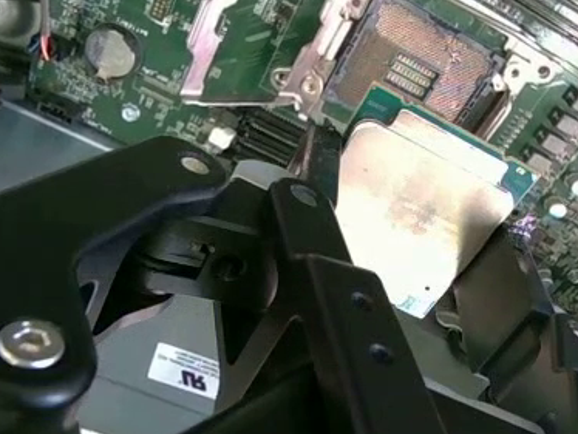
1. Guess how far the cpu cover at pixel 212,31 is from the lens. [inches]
I'd estimate 8 in.
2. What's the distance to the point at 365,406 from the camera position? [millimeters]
Estimated at 67 mm.
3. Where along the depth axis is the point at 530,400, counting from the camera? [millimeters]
That's 102 mm.
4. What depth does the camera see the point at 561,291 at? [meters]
0.31 m.
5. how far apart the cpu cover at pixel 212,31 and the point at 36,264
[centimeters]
Looks like 14 cm.
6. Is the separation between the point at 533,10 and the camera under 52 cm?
yes
